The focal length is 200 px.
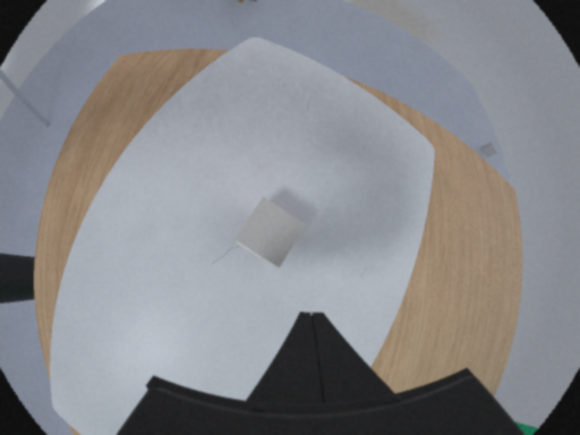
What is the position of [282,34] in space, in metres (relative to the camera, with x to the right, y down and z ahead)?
(-0.072, -1.781, 1.406)

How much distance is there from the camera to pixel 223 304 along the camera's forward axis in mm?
136

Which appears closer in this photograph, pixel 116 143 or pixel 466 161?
pixel 116 143

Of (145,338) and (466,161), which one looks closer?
(145,338)

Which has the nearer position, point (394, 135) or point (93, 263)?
point (93, 263)

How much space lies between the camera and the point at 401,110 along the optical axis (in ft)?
0.753

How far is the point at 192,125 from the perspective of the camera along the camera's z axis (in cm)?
15.6

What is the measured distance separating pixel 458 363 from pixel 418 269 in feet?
0.694

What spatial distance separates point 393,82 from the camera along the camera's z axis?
63.46 inches

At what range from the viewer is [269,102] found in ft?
0.585

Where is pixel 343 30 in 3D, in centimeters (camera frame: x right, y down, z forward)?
(67.0, -233.3, 169.3)

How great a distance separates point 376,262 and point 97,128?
31.8cm

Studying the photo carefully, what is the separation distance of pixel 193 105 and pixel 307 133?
115mm

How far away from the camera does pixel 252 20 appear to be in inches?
54.53

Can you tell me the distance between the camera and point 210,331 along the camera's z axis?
12.9 centimetres

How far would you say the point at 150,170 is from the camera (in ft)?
0.460

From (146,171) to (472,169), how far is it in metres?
0.478
